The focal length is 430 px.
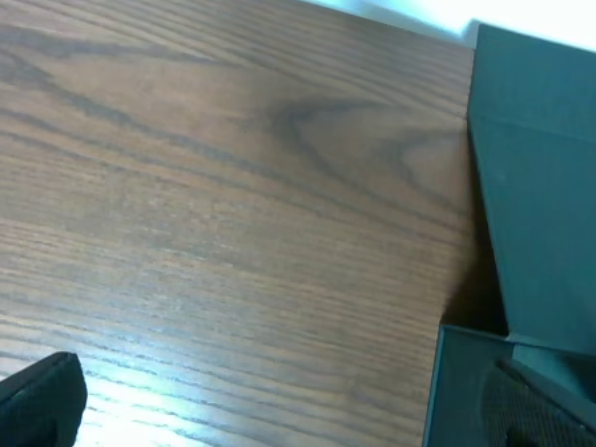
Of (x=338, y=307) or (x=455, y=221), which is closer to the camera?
(x=338, y=307)

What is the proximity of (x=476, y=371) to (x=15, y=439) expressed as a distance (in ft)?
0.868

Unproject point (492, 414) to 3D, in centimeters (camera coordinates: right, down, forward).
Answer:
(4.1, 4.0, 9.2)

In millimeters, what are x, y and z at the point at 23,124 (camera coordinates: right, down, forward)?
(-193, -70, 293)

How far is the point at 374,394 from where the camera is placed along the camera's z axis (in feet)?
1.029

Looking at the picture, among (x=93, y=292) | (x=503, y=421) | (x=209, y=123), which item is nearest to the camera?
(x=503, y=421)

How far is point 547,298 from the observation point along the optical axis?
26.4cm

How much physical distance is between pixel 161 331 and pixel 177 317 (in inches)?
0.57

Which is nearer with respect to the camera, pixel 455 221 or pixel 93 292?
pixel 93 292

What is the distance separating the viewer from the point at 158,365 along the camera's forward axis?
29.1 centimetres

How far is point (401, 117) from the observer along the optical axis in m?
0.338

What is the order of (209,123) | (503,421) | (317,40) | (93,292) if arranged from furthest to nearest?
(317,40) > (209,123) > (93,292) > (503,421)

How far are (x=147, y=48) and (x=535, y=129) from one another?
0.308 m

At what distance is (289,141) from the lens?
1.057 feet

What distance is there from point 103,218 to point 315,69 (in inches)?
7.54

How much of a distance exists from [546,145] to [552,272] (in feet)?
0.396

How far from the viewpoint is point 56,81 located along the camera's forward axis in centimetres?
29.9

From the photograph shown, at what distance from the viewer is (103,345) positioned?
0.287 metres

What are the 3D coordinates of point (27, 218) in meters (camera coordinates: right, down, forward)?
(-0.186, -0.003, 0.287)

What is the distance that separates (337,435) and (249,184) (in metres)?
0.190

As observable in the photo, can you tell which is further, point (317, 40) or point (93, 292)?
point (317, 40)

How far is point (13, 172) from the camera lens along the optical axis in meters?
0.288

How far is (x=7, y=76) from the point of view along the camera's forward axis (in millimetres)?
294
